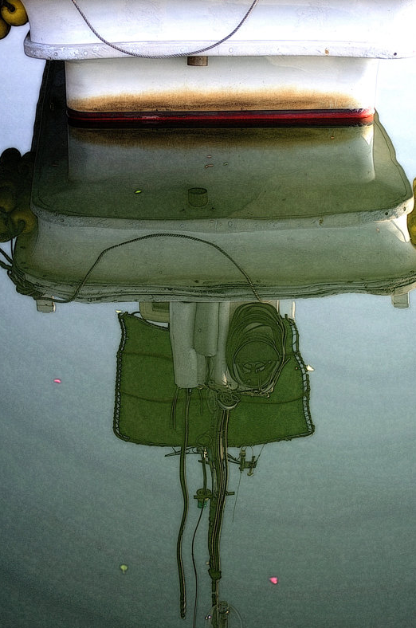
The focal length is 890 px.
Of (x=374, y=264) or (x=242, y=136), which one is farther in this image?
(x=242, y=136)

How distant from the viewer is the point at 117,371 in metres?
3.63

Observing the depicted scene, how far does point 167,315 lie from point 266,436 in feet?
2.73

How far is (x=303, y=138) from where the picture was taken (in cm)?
558

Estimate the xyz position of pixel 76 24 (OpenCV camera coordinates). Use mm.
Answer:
(-735, -1615, 4989)

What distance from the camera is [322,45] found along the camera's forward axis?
508 cm

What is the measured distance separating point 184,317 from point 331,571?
144 centimetres

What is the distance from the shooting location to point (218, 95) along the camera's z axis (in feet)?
18.1

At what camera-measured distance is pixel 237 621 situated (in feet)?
8.32

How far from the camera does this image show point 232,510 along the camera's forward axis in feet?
9.68

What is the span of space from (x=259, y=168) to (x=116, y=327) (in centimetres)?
169

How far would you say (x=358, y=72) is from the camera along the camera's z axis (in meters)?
5.52

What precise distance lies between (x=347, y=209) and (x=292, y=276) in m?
0.80

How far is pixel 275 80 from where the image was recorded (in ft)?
18.0

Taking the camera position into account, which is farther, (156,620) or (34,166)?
(34,166)

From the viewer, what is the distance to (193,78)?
5.44 metres

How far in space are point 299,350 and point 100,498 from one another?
1.17m

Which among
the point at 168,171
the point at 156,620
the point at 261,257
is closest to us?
the point at 156,620

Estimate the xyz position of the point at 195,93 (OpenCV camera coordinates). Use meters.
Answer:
(-0.08, -1.36, 5.51)

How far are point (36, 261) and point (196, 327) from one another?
106 cm

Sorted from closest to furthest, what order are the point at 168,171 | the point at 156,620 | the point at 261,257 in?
1. the point at 156,620
2. the point at 261,257
3. the point at 168,171

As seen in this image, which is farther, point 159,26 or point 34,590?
point 159,26

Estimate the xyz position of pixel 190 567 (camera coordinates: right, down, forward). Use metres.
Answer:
(-0.05, 0.77, 2.73)
